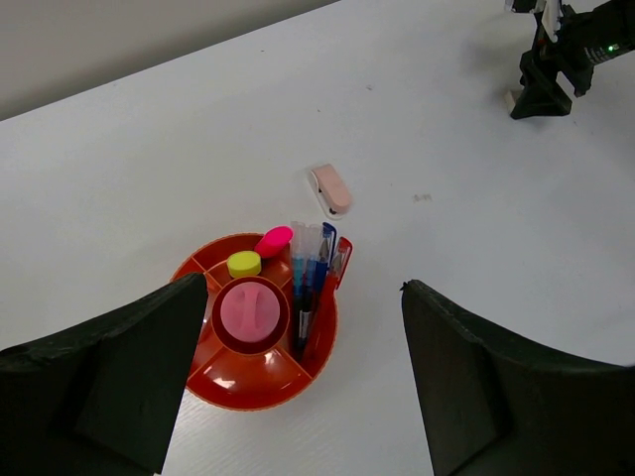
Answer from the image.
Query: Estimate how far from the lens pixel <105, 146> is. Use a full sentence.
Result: Pixel <105, 146> sits 446 mm from the camera.
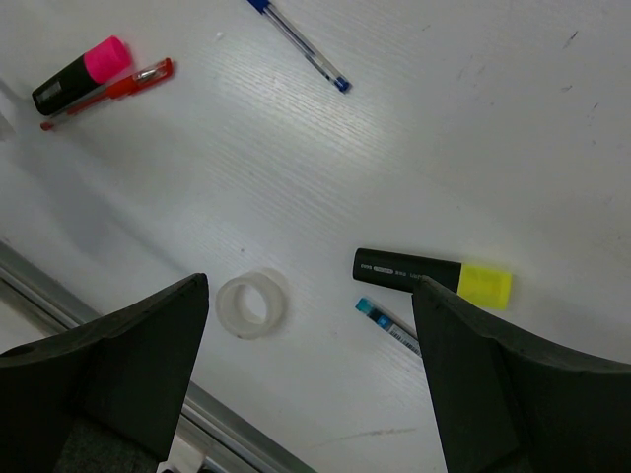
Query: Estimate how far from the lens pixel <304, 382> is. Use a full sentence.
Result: Pixel <304, 382> sits 319 mm from the camera.
